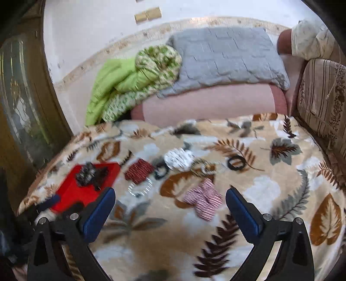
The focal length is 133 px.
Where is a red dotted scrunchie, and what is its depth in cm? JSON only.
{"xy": [138, 170], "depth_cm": 36.9}
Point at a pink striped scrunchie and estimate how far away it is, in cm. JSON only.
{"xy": [204, 200], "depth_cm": 26.5}
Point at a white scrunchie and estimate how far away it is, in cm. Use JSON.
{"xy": [178, 159], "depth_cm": 36.3}
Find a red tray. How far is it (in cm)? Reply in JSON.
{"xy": [69, 192], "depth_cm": 38.0}
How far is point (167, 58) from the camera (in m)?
0.483
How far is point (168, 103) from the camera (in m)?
0.574
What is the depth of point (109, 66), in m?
0.671
